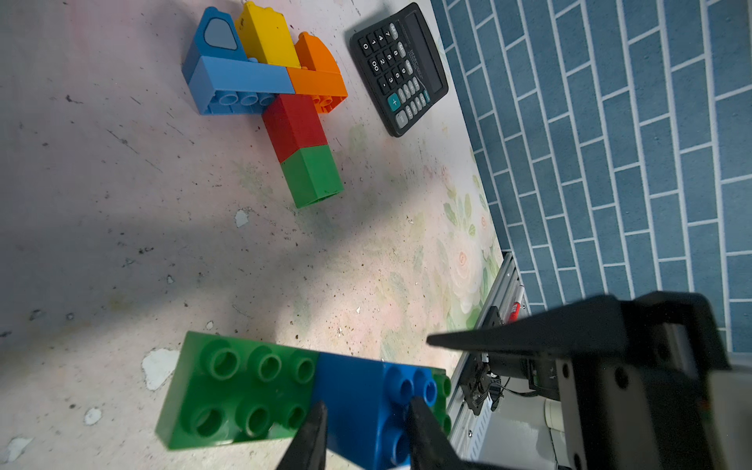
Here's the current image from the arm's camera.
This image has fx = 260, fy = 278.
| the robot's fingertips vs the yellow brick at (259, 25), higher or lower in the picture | lower |
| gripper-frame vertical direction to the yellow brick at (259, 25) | up |
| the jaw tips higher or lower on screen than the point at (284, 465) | higher |
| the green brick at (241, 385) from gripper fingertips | 4.4 cm |
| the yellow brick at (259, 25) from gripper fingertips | 23.8 cm |
